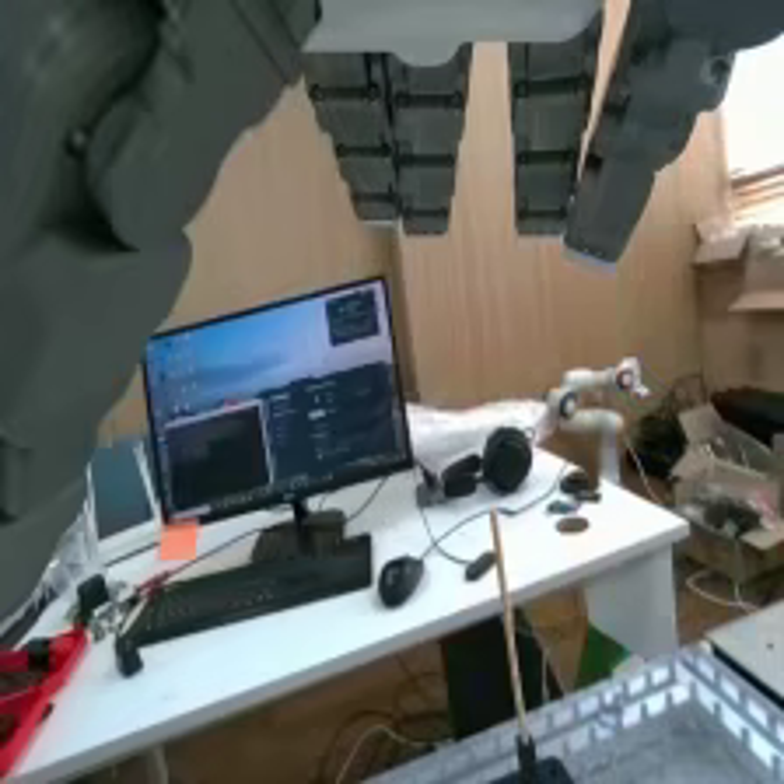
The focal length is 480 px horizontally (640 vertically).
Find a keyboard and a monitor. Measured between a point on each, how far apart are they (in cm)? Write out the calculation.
Keyboard: at (257, 589), depth ~ 87.3 cm
Monitor: at (292, 400), depth ~ 103.8 cm
Difference in the image plane ~ 25.9 cm
Depth difference = 103.8 - 87.3 = 16.5 cm
Distance = sqrt(difference in the image plane**2 + depth difference**2) = sqrt(25.9**2 + 16.5**2) = 30.7 cm
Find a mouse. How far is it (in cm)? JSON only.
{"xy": [397, 582], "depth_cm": 77.2}
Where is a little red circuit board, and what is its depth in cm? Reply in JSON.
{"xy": [29, 677], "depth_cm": 77.8}
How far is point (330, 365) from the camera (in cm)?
104.4
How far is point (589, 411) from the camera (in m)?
2.725
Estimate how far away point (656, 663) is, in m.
0.453
